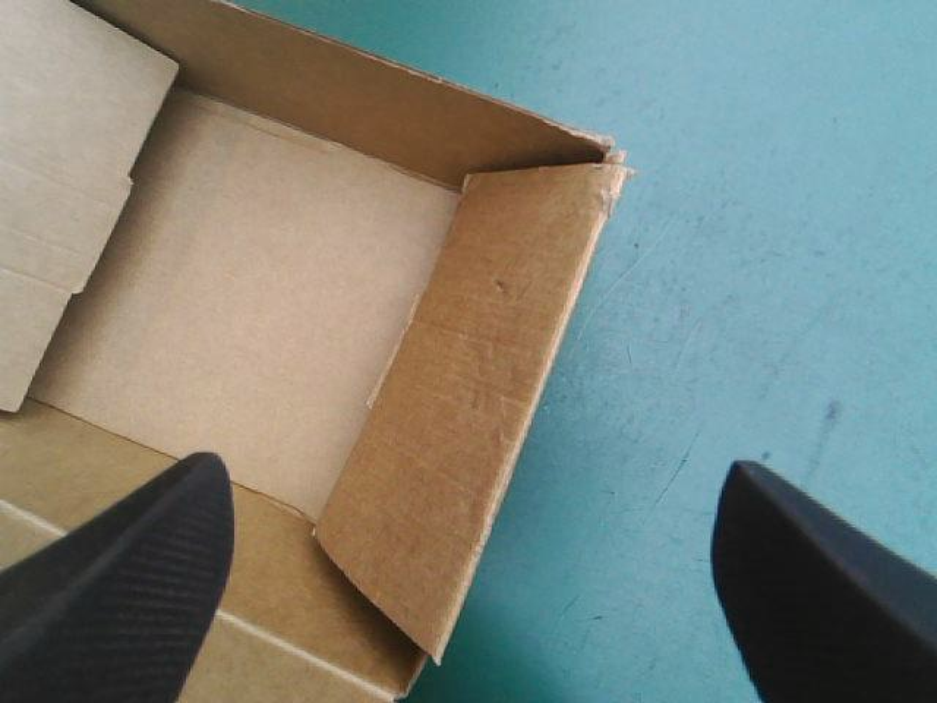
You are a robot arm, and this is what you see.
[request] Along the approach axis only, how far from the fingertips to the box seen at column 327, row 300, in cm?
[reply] ~24.0 cm
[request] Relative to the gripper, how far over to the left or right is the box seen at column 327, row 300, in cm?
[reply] Left: 7.2 cm
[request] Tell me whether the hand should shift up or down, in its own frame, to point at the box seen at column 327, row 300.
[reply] Down
